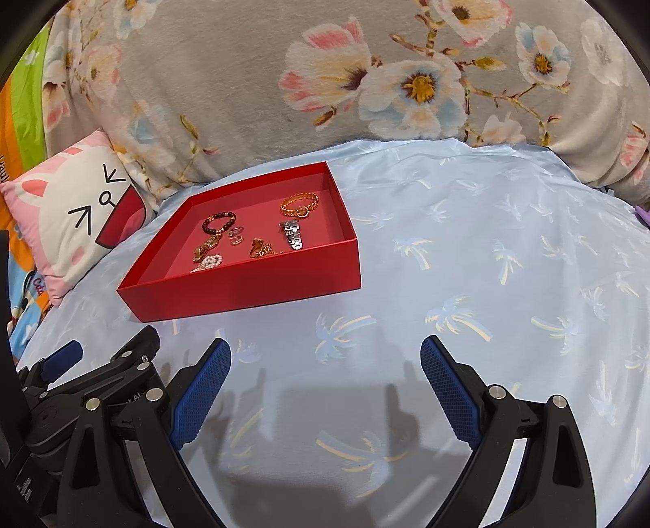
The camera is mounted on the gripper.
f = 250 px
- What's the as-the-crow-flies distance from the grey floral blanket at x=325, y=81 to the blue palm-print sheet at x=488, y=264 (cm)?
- approximately 40.9 cm
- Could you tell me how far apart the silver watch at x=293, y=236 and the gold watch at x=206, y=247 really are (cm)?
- approximately 12.5 cm
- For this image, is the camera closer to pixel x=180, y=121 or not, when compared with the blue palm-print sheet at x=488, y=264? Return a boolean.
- false
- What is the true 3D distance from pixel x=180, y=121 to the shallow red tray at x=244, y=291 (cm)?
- approximately 46.7 cm
